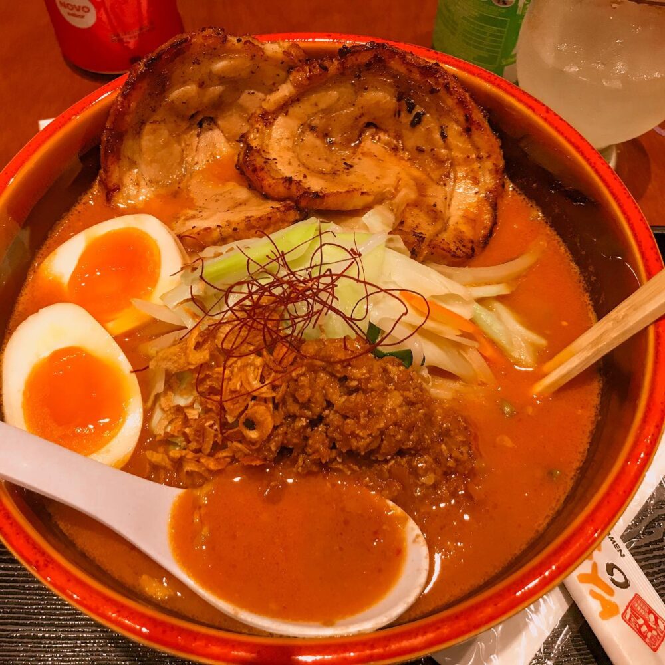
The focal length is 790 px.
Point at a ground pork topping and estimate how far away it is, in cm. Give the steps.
Location: (304, 415)
Edge pixels: (160, 399), (471, 436)
Size in pixels = √((471 - 160)² + (436 - 399)²) = 313 px
Actual size ≈ 9.2 cm
Distance from the camera = focal length · actual size / size in pixels = 790 · 9.2 / 313 = 23.2 cm
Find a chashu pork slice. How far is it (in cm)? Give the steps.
Location: (382, 147)
Edge pixels: (262, 105), (499, 191)
Size in pixels = √((499 - 262)² + (191 - 105)²) = 252 px
Actual size ≈ 8.6 cm
Distance from the camera = focal length · actual size / size in pixels = 790 · 8.6 / 252 = 27.0 cm
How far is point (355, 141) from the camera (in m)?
0.284
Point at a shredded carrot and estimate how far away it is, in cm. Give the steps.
Location: (451, 322)
Edge pixels: (399, 291), (499, 355)
Size in pixels = √((499 - 399)² + (355 - 291)²) = 119 px
Actual size ≈ 3.8 cm
Distance from the camera = focal length · actual size / size in pixels = 790 · 3.8 / 119 = 25.2 cm
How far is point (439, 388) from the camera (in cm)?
25.2
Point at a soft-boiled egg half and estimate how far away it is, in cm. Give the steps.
Location: (114, 269)
Edge pixels: (40, 289), (181, 251)
Size in pixels = √((181 - 40)² + (289 - 251)²) = 146 px
Actual size ≈ 4.9 cm
Distance from the camera = focal length · actual size / size in pixels = 790 · 4.9 / 146 = 26.5 cm
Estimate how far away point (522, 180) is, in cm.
28.9
